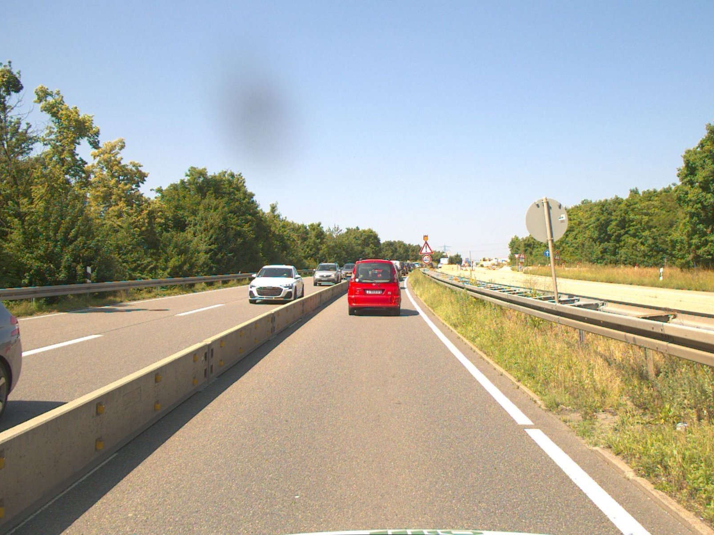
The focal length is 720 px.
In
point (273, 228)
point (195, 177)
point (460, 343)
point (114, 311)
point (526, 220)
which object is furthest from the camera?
point (273, 228)

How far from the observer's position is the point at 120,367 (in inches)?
427

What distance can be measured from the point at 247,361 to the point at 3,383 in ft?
13.8

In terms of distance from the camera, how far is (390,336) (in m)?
15.7

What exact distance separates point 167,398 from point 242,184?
189 feet

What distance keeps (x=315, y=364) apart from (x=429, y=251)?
157 ft

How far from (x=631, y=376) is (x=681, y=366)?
67cm

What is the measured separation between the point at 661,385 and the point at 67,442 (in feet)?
17.3

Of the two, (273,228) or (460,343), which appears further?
(273,228)

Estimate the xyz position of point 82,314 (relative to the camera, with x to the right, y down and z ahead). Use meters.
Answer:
(-8.15, 1.35, 21.79)

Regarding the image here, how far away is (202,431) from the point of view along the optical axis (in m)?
6.64

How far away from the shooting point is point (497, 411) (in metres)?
7.64

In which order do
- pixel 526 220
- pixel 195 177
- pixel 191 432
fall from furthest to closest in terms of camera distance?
1. pixel 195 177
2. pixel 526 220
3. pixel 191 432

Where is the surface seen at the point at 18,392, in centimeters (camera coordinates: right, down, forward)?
(-329, 116, 717)

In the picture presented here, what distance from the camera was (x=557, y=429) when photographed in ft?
22.4

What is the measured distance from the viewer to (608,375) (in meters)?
8.48

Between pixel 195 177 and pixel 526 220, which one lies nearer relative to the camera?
pixel 526 220

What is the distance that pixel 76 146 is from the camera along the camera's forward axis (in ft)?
118

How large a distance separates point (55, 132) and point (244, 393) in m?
31.7

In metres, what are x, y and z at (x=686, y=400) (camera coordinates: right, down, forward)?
(3.13, 1.21, 6.73)

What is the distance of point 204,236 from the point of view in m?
53.3

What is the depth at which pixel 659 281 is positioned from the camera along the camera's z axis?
124 ft

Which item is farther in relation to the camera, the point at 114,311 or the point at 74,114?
the point at 74,114
